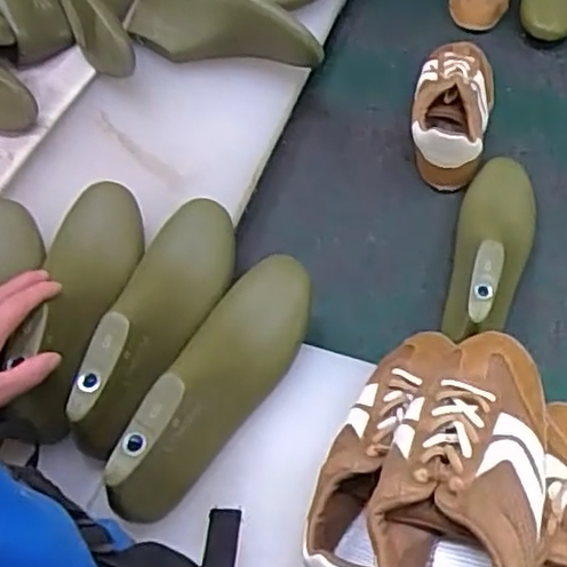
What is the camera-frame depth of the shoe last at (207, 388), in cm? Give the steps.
Opposite edges: (303, 268), (114, 512)
Actual size across the view ~ 25.0 cm
Apparent size = sqrt((303 - 114)**2 + (512 - 268)**2) = 309 px
Focal length ~ 710 px
Depth = focal length * actual size / apparent size = 710 * 25.0 / 309 = 57.4 cm
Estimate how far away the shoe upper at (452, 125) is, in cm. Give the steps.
Opposite edges: (469, 41), (435, 189)
Actual size across the view ~ 18.7 cm
Apparent size = sqrt((469 - 435)**2 + (189 - 41)**2) = 152 px
Depth = focal length * actual size / apparent size = 710 * 18.7 / 152 = 87.3 cm
